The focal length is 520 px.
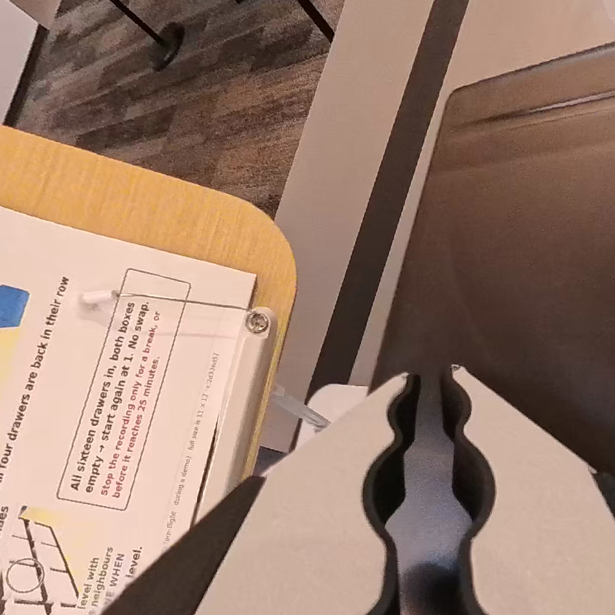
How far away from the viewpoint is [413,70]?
59.2cm

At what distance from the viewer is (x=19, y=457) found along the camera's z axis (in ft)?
0.950

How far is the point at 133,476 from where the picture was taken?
11.17 inches

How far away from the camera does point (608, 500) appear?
0.074 metres

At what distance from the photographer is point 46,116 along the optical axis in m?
4.126

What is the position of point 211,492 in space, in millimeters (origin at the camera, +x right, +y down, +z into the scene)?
(-45, 94, 262)

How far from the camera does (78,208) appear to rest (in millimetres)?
337

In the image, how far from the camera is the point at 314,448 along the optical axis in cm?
10.1

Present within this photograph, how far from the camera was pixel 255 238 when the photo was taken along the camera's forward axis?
335 millimetres

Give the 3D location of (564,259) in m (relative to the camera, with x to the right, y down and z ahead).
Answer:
(0.073, -0.013, 0.142)
